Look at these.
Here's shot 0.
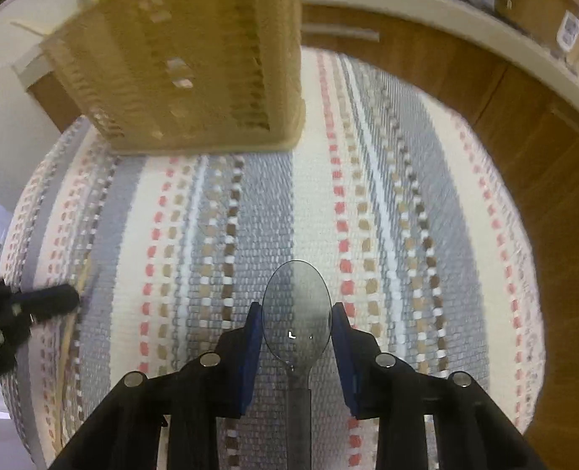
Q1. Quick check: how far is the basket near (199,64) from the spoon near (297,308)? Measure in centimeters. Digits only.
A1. 15.1

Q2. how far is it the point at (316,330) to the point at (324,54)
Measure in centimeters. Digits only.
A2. 28.5

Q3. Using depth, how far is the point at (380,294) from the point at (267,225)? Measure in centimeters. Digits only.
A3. 8.0

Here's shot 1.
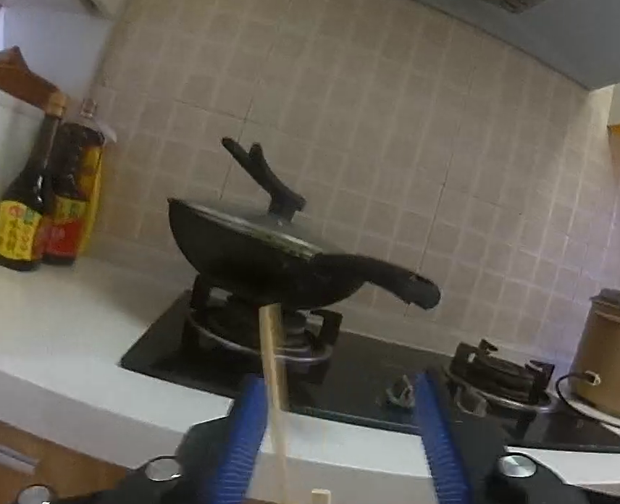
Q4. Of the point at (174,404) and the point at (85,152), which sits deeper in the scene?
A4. point at (85,152)

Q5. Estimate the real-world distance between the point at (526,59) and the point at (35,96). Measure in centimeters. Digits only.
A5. 108.9

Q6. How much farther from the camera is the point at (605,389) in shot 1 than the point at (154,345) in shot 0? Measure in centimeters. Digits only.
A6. 59.2

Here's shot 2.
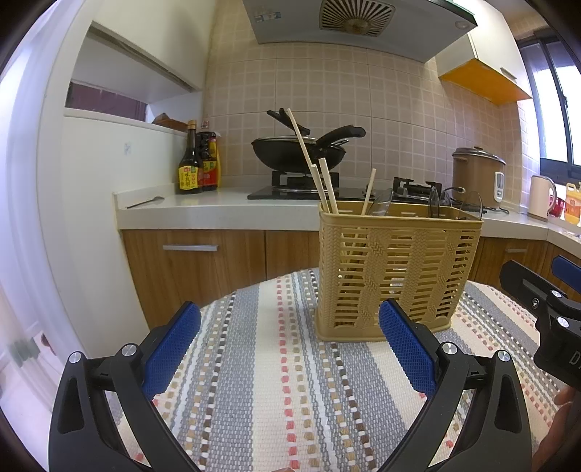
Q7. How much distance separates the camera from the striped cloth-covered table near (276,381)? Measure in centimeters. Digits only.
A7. 18.2

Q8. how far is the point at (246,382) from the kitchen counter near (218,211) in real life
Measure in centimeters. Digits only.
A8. 34.2

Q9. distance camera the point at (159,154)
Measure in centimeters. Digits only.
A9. 62.6

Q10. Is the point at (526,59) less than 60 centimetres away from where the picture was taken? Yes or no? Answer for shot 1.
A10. No

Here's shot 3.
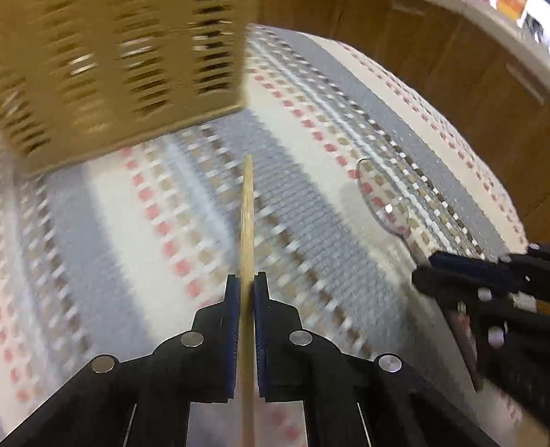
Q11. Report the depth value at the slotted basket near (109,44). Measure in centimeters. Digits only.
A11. 10.7

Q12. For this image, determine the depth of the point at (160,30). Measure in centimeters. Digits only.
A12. 11.7

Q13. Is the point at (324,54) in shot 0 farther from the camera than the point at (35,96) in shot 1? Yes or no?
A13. No

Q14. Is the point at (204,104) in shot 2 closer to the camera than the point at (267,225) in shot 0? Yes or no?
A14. No

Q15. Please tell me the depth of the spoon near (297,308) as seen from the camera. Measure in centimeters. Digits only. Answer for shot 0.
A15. 14.0

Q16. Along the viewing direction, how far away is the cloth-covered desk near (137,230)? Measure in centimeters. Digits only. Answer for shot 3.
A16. 14.8

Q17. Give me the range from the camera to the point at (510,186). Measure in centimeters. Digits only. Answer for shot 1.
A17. 96.7

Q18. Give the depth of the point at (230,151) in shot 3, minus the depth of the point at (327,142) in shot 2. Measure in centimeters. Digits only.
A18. -33.6

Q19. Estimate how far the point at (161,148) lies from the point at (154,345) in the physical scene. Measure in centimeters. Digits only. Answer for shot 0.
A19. 15.2

